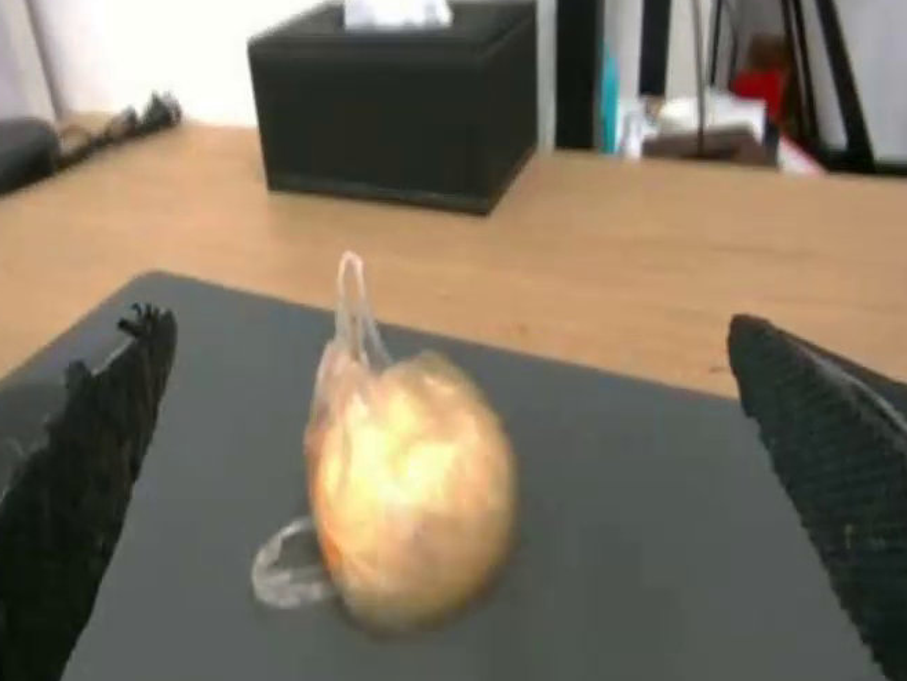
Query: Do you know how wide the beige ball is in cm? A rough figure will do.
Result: 7 centimetres
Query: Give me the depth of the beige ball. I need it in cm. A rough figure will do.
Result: 23 centimetres
